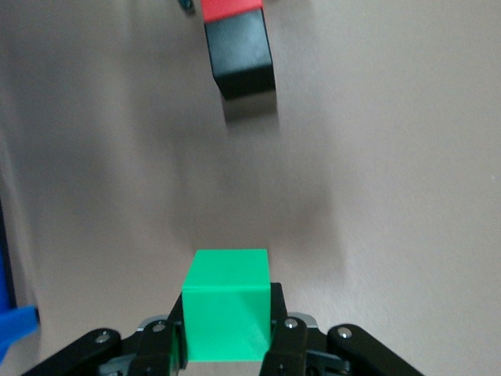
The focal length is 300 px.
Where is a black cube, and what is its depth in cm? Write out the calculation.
Location: (244, 59)
Endpoints: (211, 61), (269, 49)
Size in pixels = sqrt((269 - 211)**2 + (61 - 49)**2) = 59 px
Actual size ~ 3.3 cm
Distance from the camera = focal length * actual size / size in pixels = 300 * 3.3 / 59 = 16.8 cm
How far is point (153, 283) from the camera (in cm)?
20.3
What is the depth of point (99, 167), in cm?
21.3
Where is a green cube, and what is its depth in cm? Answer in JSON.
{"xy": [227, 294], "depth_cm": 11.8}
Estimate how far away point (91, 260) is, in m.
0.21
